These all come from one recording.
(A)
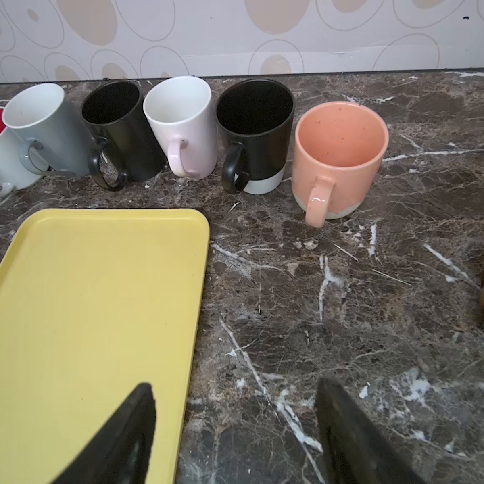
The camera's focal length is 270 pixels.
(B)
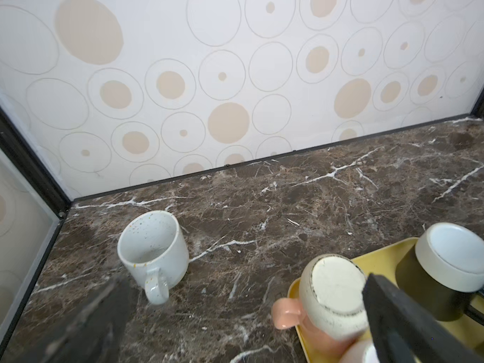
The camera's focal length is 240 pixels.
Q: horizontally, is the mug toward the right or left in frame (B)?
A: left
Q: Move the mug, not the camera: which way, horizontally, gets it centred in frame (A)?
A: left
